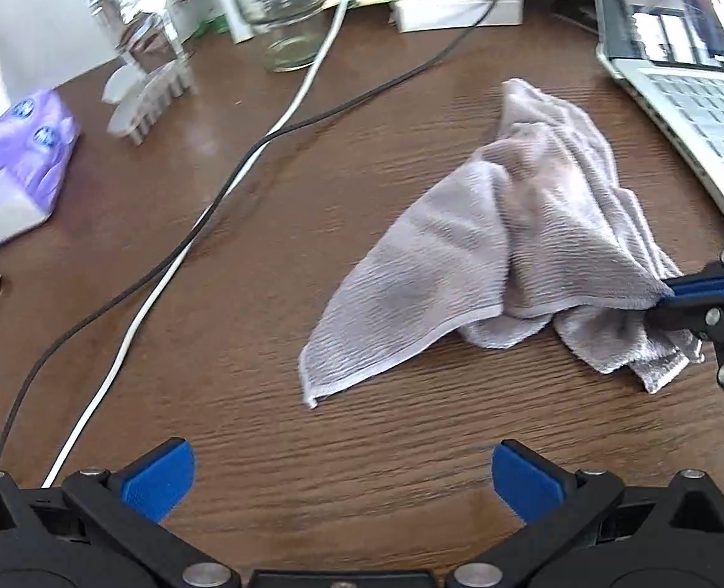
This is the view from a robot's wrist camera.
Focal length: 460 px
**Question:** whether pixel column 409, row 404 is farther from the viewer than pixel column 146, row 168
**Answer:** Nope.

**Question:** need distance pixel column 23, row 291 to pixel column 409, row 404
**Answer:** ~27.7 centimetres.

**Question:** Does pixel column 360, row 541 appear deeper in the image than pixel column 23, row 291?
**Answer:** Nope.

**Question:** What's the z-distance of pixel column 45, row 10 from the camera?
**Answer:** ~38.7 centimetres.

